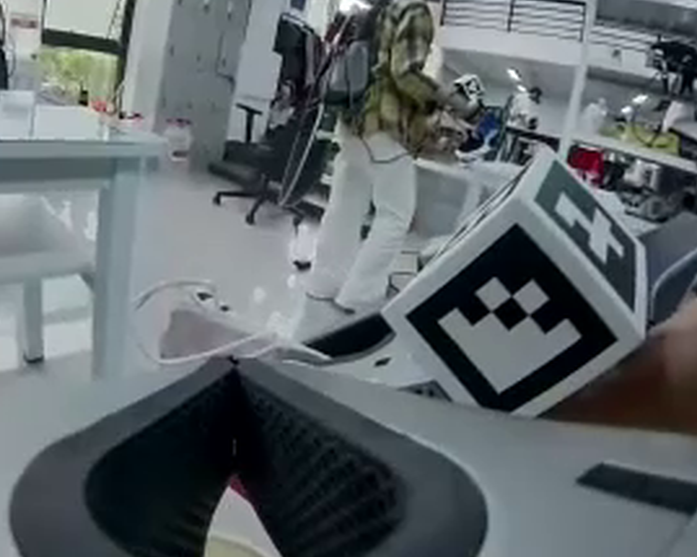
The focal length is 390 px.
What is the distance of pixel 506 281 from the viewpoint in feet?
0.432

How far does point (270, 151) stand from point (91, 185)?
228.0cm

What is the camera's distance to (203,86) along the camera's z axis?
3.017 meters

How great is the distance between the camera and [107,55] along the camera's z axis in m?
2.723

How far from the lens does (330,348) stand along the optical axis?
24.7cm

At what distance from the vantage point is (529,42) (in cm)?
700.2

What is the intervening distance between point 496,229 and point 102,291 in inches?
21.91

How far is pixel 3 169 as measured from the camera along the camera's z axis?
0.989ft

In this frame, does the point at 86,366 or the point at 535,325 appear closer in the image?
the point at 535,325

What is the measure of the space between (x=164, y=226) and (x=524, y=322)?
2255 mm

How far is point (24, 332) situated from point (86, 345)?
22.6 centimetres

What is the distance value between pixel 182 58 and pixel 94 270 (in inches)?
117.99

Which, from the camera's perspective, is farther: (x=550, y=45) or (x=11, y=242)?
(x=550, y=45)

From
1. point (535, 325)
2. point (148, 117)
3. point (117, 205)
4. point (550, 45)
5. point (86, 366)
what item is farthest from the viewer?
point (550, 45)

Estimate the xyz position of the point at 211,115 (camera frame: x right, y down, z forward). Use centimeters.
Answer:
(-123.1, -149.1, 324.3)

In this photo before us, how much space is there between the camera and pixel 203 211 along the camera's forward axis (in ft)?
8.093

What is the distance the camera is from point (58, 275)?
1.550ft

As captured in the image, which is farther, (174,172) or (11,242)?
(174,172)

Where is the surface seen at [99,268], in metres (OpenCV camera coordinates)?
(-0.352, 0.001, 0.497)

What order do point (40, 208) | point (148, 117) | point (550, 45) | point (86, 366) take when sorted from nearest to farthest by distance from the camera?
point (40, 208) → point (86, 366) → point (148, 117) → point (550, 45)

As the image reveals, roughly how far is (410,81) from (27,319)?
1.511 meters

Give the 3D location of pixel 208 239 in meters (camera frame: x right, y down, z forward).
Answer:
(-0.771, -0.198, 2.104)

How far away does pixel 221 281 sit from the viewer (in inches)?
68.94
